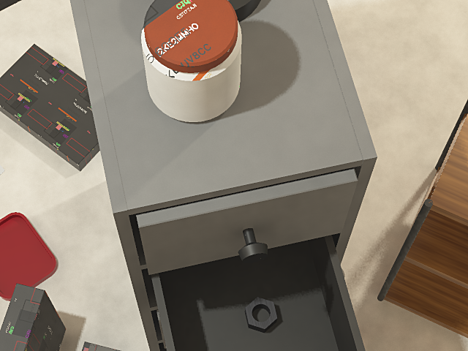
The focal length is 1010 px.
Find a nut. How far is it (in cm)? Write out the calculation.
Position in the image: (260, 305)
Opposite edges: (245, 309), (276, 320)
Size in pixels = √((276 - 245)² + (320 - 309)²) = 33 px
Actual size ≈ 3.6 cm
Distance = focal length · actual size / size in pixels = 1010 · 3.6 / 33 = 110.2 cm
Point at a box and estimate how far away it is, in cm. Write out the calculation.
Position in the image: (50, 105)
Opposite edges: (33, 135), (78, 76)
Size in pixels = √((78 - 33)² + (135 - 76)²) = 74 px
Actual size ≈ 11.7 cm
Distance = focal length · actual size / size in pixels = 1010 · 11.7 / 74 = 159.7 cm
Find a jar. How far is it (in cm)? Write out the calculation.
Position in the image: (192, 57)
Opposite edges: (144, 61), (240, 61)
Size in pixels = 240 - 144 = 96 px
Actual size ≈ 7.9 cm
Distance = focal length · actual size / size in pixels = 1010 · 7.9 / 96 = 83.1 cm
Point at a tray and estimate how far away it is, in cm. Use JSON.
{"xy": [22, 255], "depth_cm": 147.0}
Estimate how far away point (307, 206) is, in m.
0.91
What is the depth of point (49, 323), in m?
1.32
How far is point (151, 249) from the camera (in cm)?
91.9
